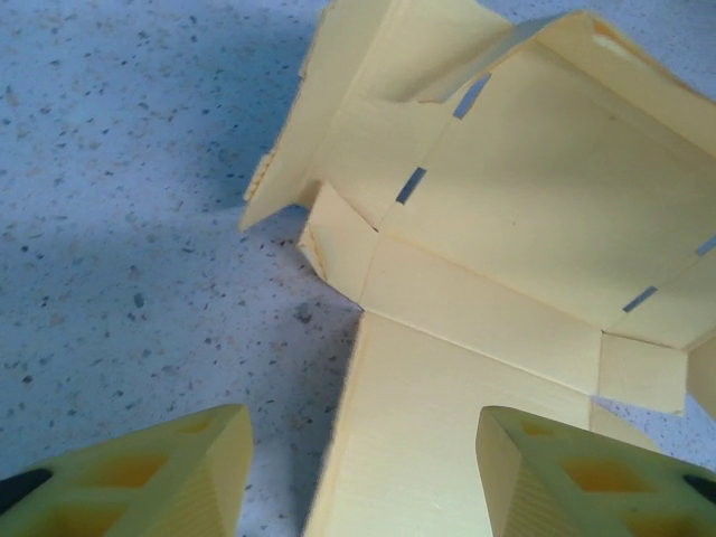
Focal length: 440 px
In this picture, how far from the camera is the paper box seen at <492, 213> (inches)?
7.7 in
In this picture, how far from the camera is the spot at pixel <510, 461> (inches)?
2.9 in
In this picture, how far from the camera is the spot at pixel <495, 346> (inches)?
8.5 in
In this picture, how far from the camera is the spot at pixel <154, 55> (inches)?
7.7 in
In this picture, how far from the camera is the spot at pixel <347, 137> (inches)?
6.9 in
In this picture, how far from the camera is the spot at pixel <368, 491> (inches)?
6.8 in
